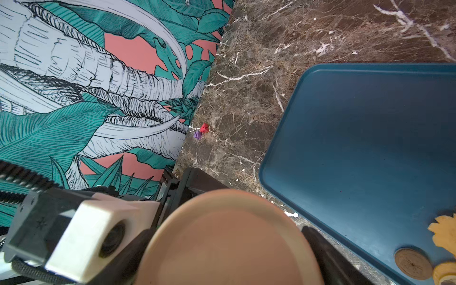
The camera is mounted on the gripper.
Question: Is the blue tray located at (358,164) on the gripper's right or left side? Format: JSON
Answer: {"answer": "right"}

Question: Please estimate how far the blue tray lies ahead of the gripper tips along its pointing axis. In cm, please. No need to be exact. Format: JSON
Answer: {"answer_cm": 16}

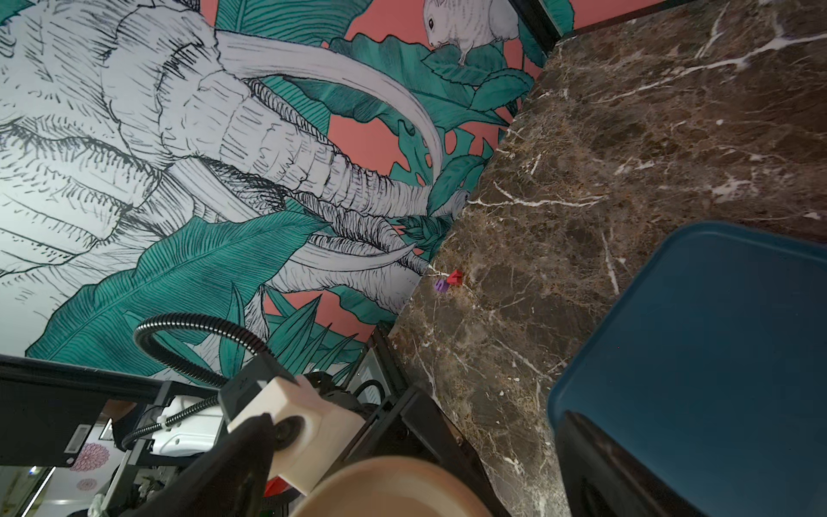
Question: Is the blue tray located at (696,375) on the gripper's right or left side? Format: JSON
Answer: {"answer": "right"}

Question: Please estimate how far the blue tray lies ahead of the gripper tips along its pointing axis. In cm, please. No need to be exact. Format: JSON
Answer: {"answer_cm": 14}

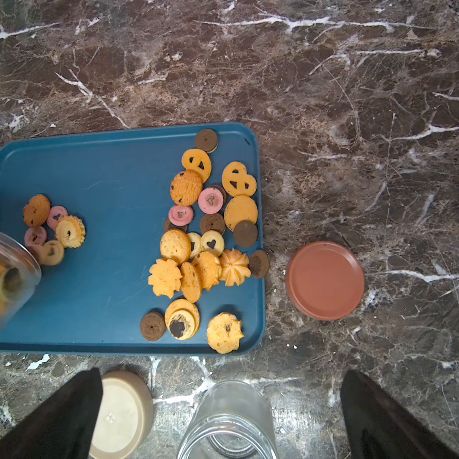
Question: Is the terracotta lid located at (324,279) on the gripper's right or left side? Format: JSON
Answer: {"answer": "right"}

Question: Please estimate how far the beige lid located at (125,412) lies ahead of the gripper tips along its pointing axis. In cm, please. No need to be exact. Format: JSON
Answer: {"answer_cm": 11}

